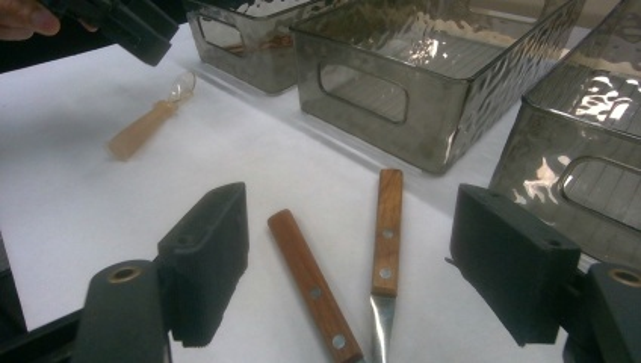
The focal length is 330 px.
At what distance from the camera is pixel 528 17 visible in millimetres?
363

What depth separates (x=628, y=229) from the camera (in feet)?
0.531

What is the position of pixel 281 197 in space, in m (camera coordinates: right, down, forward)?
(-0.027, 0.011, 0.234)

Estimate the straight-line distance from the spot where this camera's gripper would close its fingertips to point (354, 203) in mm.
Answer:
115

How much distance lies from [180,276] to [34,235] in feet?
0.744

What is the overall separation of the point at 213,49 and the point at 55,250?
25.6 cm

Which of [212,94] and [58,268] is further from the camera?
[212,94]

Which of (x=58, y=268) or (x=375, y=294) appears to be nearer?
(x=375, y=294)

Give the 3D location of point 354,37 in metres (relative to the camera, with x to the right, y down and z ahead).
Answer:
(0.035, -0.144, 0.327)

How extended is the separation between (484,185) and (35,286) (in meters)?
0.292

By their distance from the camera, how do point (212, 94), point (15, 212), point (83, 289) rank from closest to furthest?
1. point (83, 289)
2. point (15, 212)
3. point (212, 94)

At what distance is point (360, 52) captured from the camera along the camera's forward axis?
8.82 inches

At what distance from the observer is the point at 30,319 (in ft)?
0.580

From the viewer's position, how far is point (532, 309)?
0.071 meters

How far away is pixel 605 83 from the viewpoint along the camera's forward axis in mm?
322

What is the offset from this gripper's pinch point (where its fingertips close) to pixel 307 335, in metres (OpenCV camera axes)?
(-0.015, 0.070, 0.051)

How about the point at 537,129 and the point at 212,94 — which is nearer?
the point at 537,129

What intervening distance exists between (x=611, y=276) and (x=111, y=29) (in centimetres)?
29.0

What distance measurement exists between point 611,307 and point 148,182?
26.9cm

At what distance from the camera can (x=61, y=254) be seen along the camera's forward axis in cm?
20.6

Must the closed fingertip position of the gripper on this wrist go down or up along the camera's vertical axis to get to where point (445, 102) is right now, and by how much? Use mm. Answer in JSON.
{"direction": "up", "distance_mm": 55}

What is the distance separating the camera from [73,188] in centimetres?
25.2

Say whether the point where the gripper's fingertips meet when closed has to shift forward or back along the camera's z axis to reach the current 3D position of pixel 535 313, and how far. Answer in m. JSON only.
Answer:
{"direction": "back", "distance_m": 0.042}

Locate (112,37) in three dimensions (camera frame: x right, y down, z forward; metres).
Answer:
(-0.147, -0.103, 0.232)

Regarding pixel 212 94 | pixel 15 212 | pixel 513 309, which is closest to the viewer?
pixel 513 309

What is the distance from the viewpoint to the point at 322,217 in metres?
0.219

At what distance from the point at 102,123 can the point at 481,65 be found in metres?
0.400
